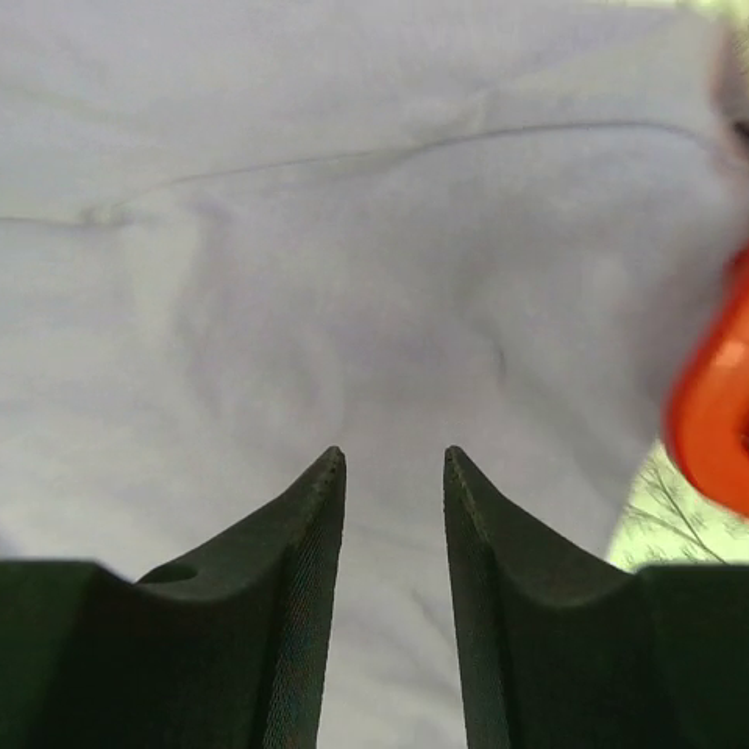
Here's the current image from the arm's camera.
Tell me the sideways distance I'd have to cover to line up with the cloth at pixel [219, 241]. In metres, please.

Close to 0.062 m to the left.

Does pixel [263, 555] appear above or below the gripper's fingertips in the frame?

In the frame, pixel [263, 555] is below the gripper's fingertips.

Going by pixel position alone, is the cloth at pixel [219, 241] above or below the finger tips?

In the frame, the cloth at pixel [219, 241] is above the finger tips.

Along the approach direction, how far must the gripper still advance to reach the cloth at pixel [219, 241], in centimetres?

Roughly 9.5 cm ahead of the tips.

